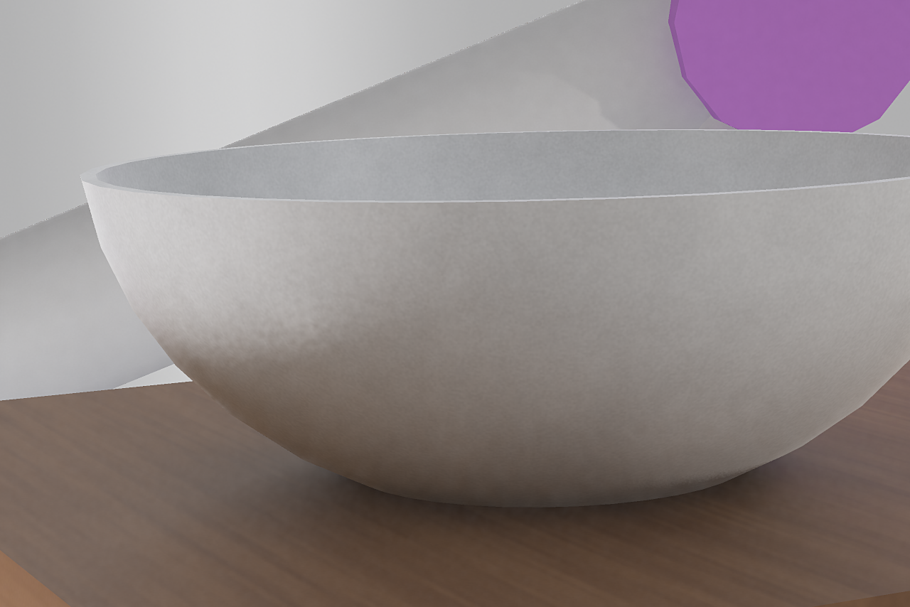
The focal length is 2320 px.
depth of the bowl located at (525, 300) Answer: 38.0 cm
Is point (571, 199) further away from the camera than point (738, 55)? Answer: No
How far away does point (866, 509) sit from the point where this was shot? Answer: 42.3 cm
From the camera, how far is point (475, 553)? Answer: 39.9 cm
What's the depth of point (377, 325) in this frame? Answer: 38.8 cm
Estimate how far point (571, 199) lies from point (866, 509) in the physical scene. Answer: 9.2 cm
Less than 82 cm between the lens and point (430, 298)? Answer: Yes
